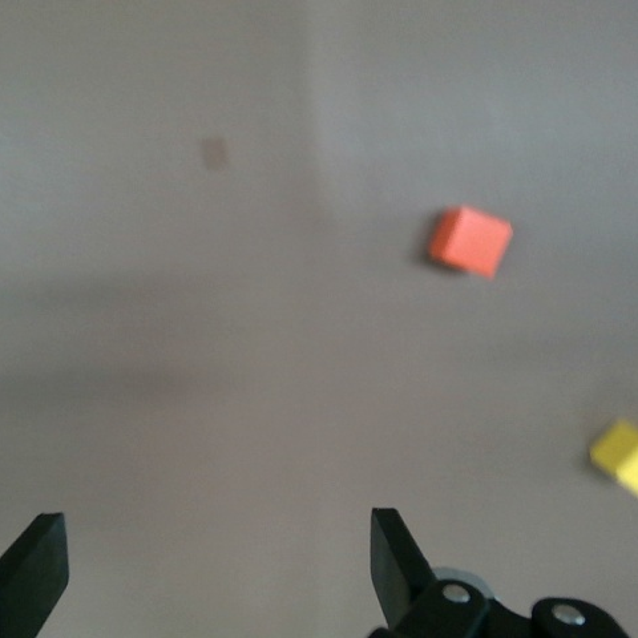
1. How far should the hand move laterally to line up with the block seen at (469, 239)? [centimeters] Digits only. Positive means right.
20.6
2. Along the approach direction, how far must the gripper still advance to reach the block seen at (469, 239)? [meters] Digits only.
0.314
